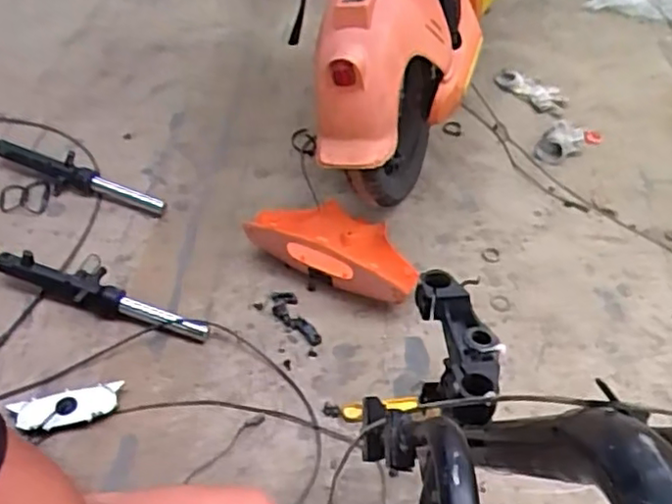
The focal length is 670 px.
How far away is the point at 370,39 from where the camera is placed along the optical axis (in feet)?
3.015

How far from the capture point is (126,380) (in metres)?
0.933

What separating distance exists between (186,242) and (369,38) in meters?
0.438

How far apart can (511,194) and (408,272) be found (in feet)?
0.962

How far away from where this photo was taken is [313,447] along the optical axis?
896 mm

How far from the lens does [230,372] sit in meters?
0.965

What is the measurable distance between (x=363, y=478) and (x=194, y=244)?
457 mm

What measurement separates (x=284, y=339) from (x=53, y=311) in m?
0.343

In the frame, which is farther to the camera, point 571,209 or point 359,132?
point 571,209

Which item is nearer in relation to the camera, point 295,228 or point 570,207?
point 295,228

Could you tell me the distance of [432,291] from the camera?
66.0cm

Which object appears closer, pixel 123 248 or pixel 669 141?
pixel 123 248

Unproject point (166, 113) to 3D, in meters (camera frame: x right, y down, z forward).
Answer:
(-0.323, -0.263, 1.268)

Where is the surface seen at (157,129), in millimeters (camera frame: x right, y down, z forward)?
(-335, -229, 1250)

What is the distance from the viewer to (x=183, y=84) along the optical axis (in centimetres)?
126.6

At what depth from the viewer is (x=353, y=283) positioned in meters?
1.037

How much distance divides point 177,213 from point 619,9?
4.214 feet

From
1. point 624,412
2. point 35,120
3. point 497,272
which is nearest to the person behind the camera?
point 624,412

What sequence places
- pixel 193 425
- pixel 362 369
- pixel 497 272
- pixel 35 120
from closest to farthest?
pixel 193 425, pixel 362 369, pixel 497 272, pixel 35 120

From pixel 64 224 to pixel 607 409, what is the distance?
0.943m

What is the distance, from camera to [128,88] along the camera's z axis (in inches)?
51.80

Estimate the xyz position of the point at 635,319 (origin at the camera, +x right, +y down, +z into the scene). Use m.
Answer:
(0.493, 0.111, 1.099)

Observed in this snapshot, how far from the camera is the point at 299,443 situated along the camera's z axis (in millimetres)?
898
